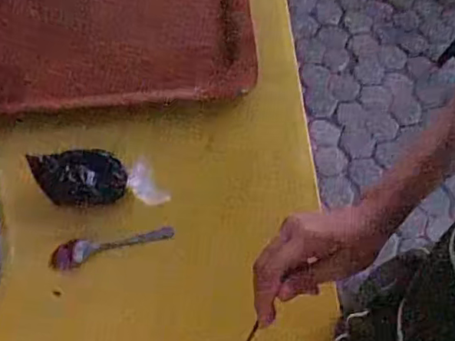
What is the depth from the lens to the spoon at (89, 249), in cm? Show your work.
Edge pixels: (49, 264), (170, 226)
Real span across the line of sight ~ 14.5 cm
Span in pixels = sqrt((170 - 49)**2 + (264 - 226)**2) = 127 px
Focal length ~ 550 px
Distance = focal length * real span / span in pixels = 550 * 14.5 / 127 = 62.8 cm
